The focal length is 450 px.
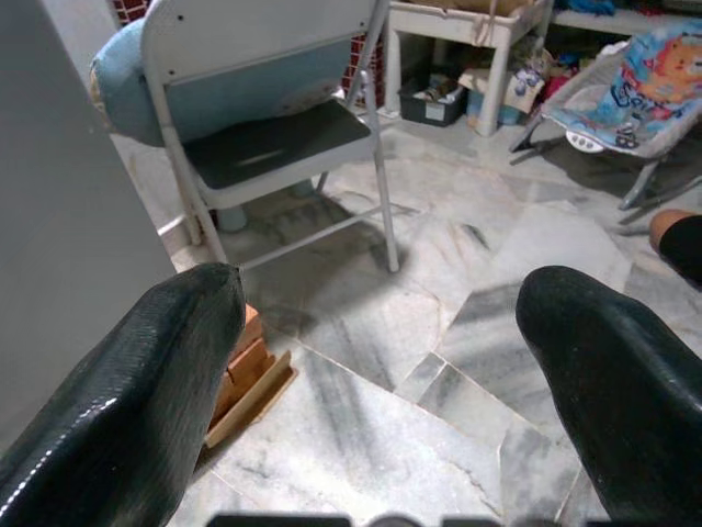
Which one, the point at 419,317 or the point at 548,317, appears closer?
the point at 548,317

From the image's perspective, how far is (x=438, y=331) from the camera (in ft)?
3.34

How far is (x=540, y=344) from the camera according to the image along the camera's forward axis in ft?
0.30

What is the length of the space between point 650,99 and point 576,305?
1586 millimetres

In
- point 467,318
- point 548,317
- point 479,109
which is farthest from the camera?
point 479,109

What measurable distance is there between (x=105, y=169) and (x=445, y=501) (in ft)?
2.46

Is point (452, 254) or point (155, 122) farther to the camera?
point (452, 254)

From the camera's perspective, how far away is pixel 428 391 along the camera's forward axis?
0.92 metres

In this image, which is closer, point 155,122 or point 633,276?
point 155,122

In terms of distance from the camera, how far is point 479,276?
112.8 centimetres

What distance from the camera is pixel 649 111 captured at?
1.32 metres

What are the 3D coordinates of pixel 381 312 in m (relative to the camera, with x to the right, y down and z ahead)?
(0.066, 0.116, 1.065)

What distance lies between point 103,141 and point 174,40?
183 millimetres

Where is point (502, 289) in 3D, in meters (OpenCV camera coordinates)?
(0.366, 0.063, 1.092)

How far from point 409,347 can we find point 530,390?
261mm

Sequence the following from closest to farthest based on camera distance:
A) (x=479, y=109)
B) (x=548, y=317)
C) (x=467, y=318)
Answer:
(x=548, y=317) → (x=467, y=318) → (x=479, y=109)

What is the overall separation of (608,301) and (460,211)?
1.27 m

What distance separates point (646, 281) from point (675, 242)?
113mm

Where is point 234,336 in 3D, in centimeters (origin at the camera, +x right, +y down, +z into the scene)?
(-2.6, 1.6, 9.6)

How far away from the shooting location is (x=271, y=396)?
92.2cm

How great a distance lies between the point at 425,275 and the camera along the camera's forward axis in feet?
3.73

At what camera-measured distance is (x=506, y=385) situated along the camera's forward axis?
3.011 feet

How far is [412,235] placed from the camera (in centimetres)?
124.7
